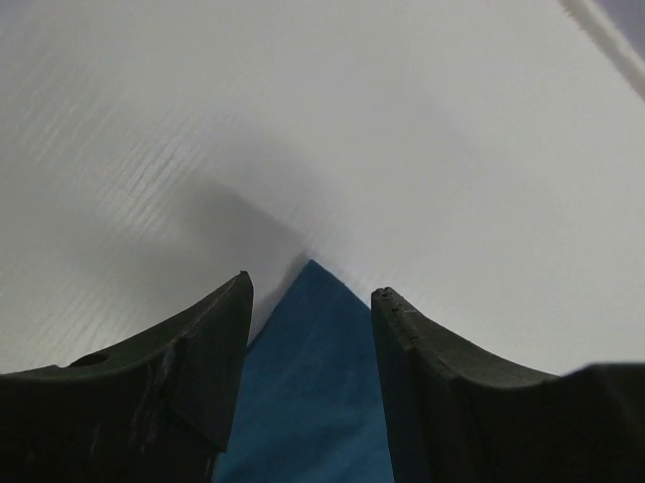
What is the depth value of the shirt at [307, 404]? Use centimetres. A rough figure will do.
It's about 19 centimetres away.
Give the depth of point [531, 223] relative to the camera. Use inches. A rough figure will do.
The depth is 9 inches.
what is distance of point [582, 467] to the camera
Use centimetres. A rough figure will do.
4 centimetres or so.
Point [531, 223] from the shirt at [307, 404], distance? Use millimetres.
I'd say 157 millimetres.
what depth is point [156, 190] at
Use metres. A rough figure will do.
It's roughly 0.17 metres from the lens.
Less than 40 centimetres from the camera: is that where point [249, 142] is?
Yep
